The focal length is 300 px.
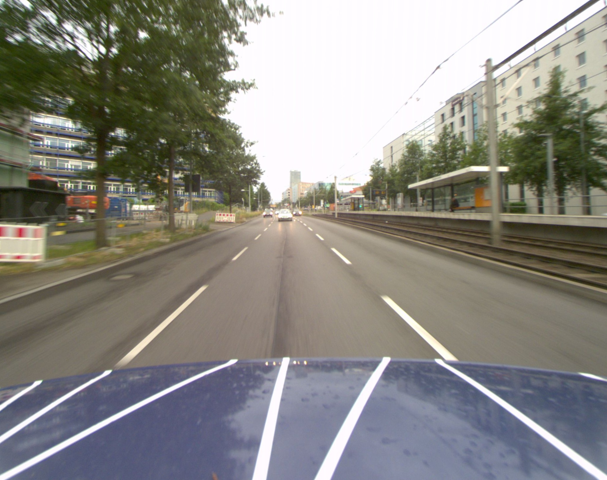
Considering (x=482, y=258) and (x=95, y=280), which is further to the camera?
(x=482, y=258)

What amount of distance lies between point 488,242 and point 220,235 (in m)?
14.4

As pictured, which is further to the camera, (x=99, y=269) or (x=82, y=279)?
(x=99, y=269)

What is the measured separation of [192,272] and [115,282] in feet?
5.97

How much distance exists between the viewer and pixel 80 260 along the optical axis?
8.75 meters

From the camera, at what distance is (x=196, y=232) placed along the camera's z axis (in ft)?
59.3

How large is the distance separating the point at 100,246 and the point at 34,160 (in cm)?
1323

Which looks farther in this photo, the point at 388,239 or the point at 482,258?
the point at 388,239

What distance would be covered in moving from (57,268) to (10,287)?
145 centimetres

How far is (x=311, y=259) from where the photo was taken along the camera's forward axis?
937 centimetres

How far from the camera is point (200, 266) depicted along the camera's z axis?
885 cm

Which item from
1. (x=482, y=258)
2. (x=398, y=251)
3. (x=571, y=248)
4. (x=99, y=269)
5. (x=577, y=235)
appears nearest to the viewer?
(x=99, y=269)

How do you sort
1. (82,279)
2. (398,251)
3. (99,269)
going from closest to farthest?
(82,279), (99,269), (398,251)

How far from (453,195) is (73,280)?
2651 centimetres

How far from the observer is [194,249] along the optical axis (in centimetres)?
1265

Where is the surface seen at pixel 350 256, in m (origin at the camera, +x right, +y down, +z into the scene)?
(1.50, 0.50, 9.96)

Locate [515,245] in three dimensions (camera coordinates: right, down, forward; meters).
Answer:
(8.53, 0.15, 12.68)

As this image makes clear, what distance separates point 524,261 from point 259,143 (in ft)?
46.7

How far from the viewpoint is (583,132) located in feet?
87.1

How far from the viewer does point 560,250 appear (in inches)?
471

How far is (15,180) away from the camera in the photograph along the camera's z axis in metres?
17.0

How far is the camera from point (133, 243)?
12.6m

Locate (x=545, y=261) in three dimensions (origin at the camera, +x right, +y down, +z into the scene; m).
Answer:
(6.60, 0.55, 8.69)
